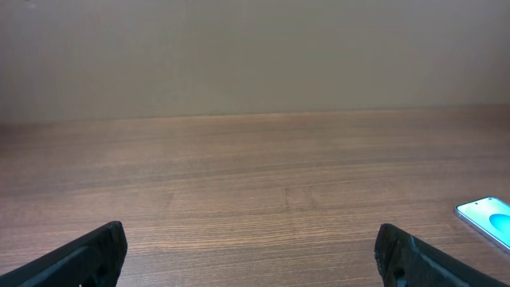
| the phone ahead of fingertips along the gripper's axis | 0.19 m |
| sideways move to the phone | 0.29 m right |
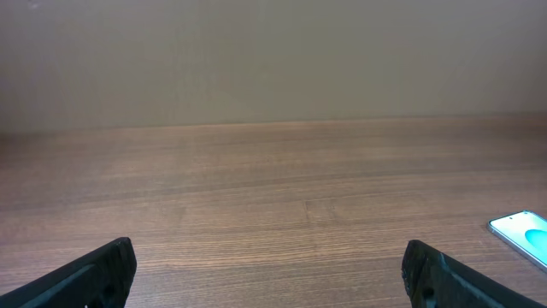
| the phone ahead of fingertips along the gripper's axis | 0.19 m |
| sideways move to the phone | 0.29 m right |
